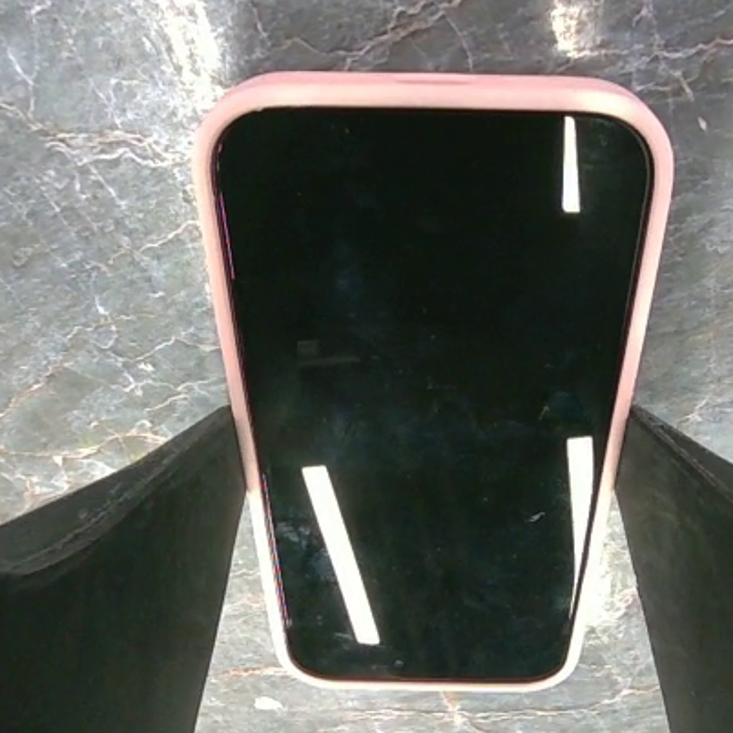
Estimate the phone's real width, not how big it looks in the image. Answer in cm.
7.4 cm
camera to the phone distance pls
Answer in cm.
12.9 cm
